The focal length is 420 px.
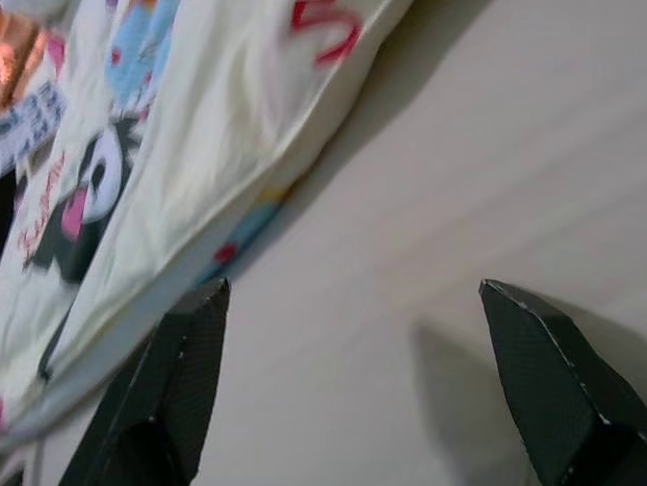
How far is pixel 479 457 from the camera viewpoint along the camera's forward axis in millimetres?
110

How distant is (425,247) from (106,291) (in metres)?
0.170

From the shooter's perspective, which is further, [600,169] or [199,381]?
[600,169]

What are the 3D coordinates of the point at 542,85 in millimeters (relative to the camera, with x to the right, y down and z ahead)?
(63, -45, 121)

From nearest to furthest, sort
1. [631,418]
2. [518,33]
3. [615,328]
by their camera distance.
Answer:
[631,418] → [615,328] → [518,33]

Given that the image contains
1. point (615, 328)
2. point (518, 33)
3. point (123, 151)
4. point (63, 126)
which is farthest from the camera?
point (63, 126)

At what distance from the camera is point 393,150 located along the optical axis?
15.3 centimetres

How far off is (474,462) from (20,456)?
1.321 feet

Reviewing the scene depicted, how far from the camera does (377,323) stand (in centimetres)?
14.1

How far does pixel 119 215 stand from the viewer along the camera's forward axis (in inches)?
9.46

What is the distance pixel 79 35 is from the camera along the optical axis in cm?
54.1

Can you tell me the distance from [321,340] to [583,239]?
3.57 inches

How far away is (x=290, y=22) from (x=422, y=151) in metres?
0.066

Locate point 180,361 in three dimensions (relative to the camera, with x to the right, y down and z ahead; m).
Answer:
(-0.024, 0.020, 0.072)

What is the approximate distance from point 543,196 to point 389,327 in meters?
0.060

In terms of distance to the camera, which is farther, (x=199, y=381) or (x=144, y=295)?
(x=144, y=295)

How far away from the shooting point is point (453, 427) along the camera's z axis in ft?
0.380

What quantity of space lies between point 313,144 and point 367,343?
81mm

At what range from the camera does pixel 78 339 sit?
0.788ft

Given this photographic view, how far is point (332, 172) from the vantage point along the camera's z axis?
0.566 ft

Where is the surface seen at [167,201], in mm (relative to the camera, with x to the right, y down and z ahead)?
(-72, -19, 195)

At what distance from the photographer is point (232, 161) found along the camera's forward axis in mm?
173

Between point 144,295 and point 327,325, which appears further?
point 144,295
